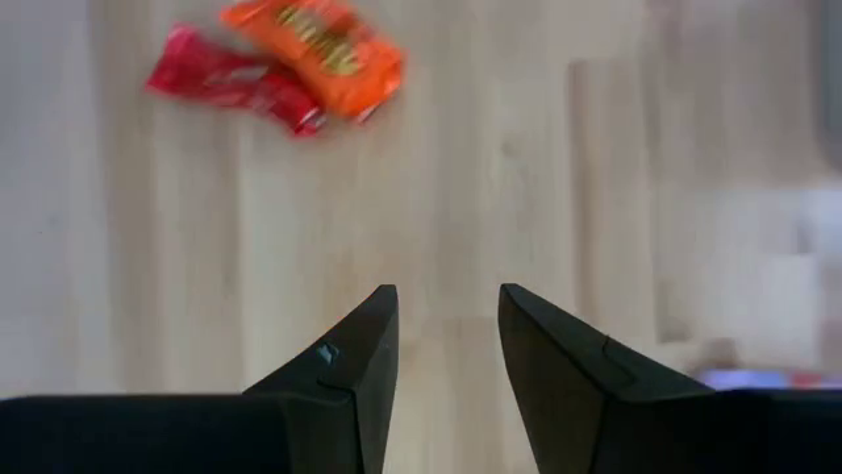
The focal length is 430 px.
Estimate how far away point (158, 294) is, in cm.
22.4
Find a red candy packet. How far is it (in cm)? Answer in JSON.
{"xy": [203, 73], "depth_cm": 20.9}
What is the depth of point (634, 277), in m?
0.23
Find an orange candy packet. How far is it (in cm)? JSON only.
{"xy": [346, 61], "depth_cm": 20.7}
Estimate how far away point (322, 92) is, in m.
0.20
